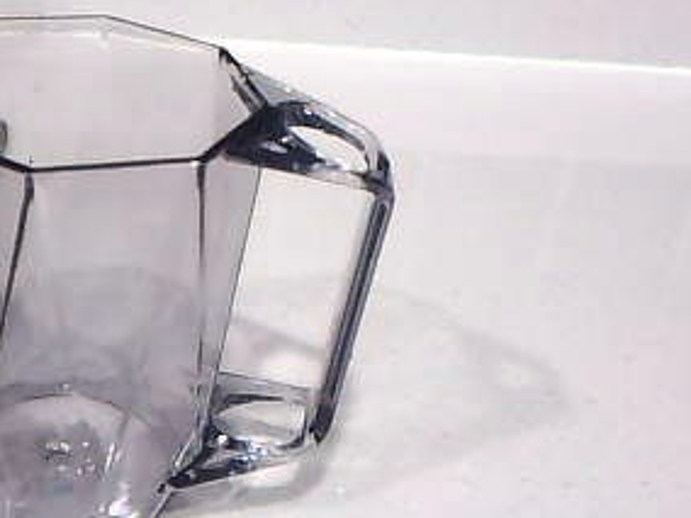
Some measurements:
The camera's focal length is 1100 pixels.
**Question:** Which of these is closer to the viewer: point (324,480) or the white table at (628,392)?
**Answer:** Going with point (324,480).

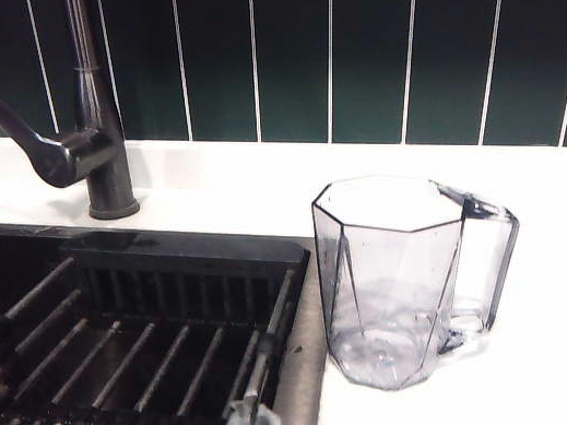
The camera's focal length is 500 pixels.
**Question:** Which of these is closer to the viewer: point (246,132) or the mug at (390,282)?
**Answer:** Going with the mug at (390,282).

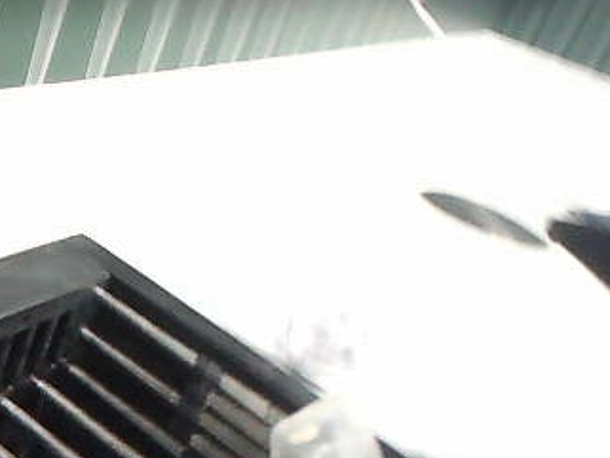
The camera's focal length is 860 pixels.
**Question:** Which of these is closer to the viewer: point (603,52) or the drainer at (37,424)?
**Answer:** Going with the drainer at (37,424).

